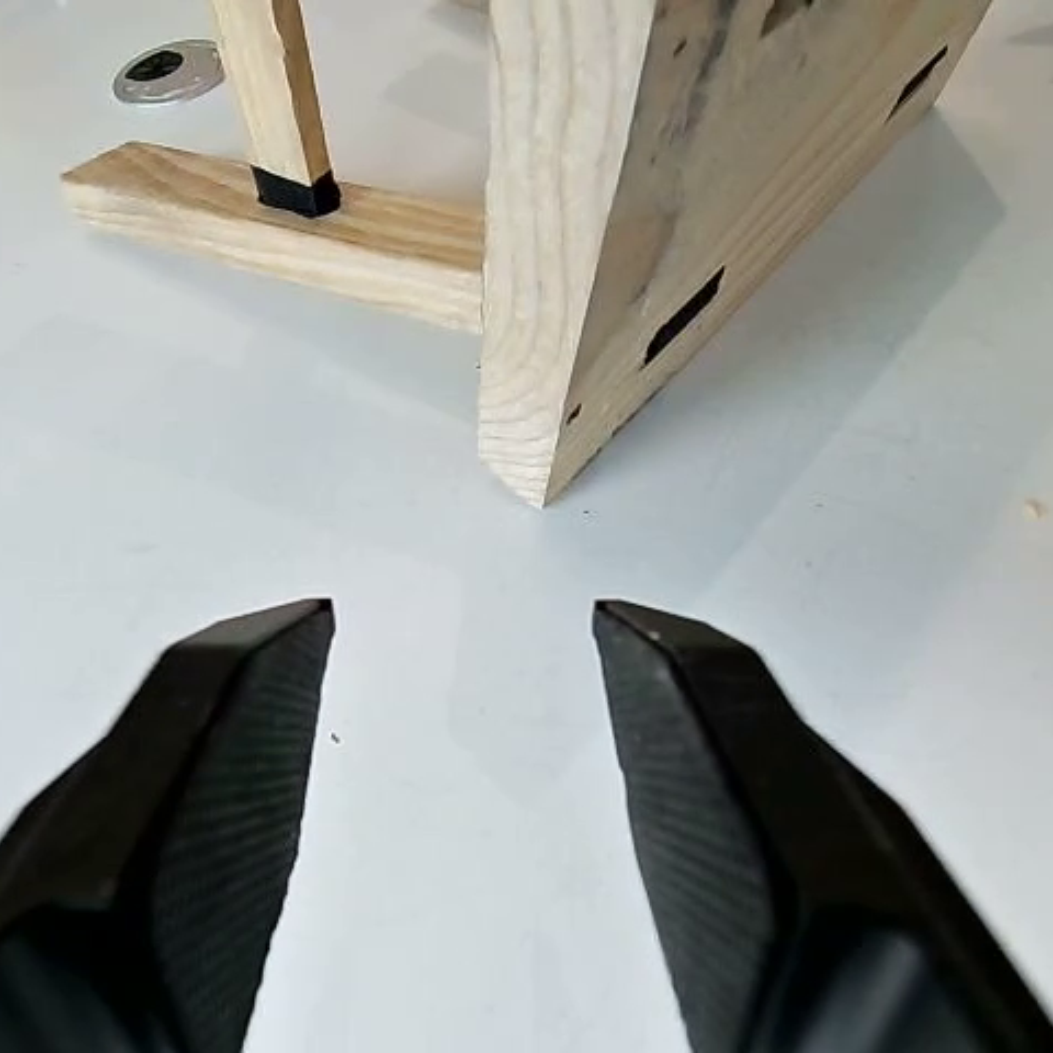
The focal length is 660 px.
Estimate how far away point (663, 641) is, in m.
0.077
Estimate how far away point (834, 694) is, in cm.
15.0
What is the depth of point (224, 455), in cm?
20.7
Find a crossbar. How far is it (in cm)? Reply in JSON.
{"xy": [277, 77], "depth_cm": 19.1}
